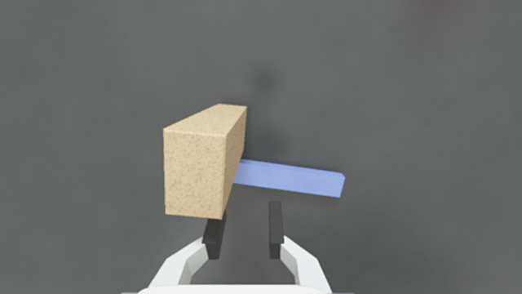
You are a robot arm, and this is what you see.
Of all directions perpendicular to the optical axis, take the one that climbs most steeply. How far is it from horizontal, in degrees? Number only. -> 16
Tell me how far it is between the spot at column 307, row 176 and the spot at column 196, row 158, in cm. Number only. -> 13
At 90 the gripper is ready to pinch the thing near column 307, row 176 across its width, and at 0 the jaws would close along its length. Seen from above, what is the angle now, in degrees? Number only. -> 9
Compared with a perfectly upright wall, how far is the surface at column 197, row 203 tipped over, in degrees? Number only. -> 90
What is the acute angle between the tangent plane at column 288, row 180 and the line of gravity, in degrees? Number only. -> 90
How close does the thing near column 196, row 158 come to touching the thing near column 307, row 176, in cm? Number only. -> 1
